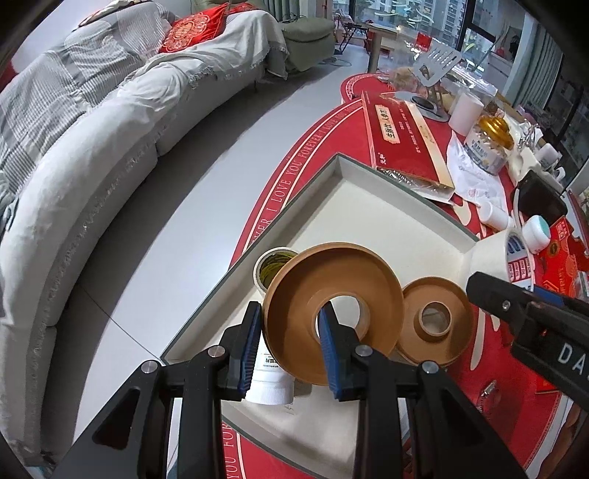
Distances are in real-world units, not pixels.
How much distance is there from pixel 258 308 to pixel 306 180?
8.01 inches

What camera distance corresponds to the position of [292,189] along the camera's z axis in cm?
26.6

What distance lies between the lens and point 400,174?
251mm

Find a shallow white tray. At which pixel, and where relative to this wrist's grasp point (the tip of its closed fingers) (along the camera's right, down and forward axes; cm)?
[368,206], offset (9.4, -8.9, 12.2)

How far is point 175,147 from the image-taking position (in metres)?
0.947

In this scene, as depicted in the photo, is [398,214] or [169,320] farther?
[169,320]

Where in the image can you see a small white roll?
(274, 267)

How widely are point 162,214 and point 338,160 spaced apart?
0.766 meters

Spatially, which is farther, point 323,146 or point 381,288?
point 323,146

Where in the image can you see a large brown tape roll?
[333, 305]

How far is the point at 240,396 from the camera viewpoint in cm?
6.4

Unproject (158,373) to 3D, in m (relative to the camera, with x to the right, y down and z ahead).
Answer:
(-0.045, 0.042, 0.060)

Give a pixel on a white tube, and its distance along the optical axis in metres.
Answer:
[268,382], 0.137 metres

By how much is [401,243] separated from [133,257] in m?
0.848

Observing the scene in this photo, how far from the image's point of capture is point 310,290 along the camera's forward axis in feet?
0.398

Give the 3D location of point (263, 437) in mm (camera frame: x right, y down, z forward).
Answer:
(-20, 147, 134)

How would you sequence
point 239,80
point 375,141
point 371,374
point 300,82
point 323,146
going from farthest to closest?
point 300,82 > point 239,80 > point 323,146 > point 375,141 > point 371,374

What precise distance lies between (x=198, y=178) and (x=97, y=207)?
0.449m

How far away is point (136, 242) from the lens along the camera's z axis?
727 mm

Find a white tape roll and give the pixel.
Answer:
[504,258]

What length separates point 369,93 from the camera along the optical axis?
362mm

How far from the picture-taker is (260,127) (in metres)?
1.020
